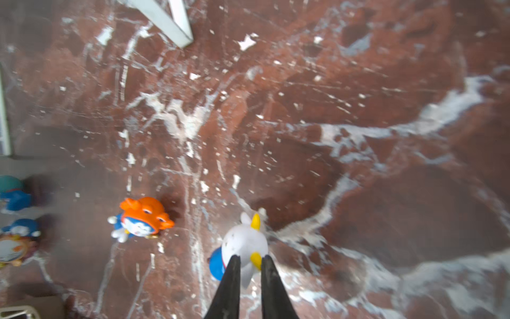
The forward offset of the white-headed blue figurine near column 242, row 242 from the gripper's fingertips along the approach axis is 1.3 centimetres.
